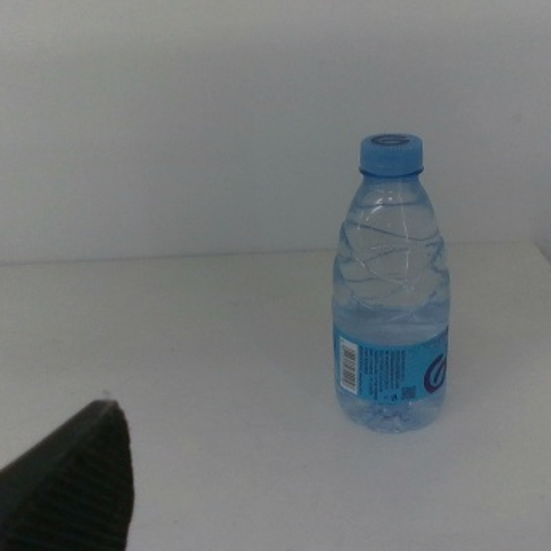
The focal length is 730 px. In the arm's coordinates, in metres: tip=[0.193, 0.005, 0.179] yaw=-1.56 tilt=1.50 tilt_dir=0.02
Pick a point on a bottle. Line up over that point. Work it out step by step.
Bottle: at (389, 302)
Going straight down, the gripper lands: below the picture
Offset right in the picture ≈ 0.032 m
Offset up in the picture ≈ 0.251 m
Picture right, in the arm's axes = (cos(yaw), sin(yaw)) = (cos(-1.56), sin(-1.56)) = (0.011, -1.000)
Picture up, in the arm's axes = (-sin(yaw), cos(yaw)) = (1.000, 0.011)
Move = offset right × picture right + offset up × picture up = 0.032 × (0.011, -1.000) + 0.251 × (1.000, 0.011) = (0.251, -0.029) m
Target = tip + move = (0.193, 0.005) + (0.251, -0.029) = (0.444, -0.024) m
Distance to move = √(0.251² + (-0.029)²) = 0.253 m
Lined up already (within 0.02 m)? 0.253 ≥ 0.02, so no
